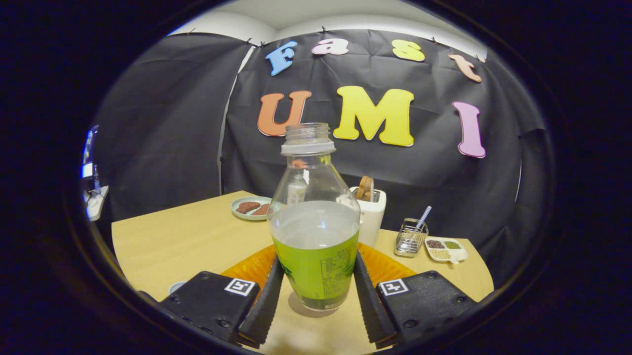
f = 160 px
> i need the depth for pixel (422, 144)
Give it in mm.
531 mm
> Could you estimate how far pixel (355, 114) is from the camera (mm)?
616 mm
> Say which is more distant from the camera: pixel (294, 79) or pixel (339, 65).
pixel (294, 79)
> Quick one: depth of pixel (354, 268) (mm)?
117 mm
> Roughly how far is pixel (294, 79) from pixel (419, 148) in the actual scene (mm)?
748 mm
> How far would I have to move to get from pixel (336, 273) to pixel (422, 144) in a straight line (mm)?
641 mm
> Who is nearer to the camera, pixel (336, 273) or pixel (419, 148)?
pixel (336, 273)
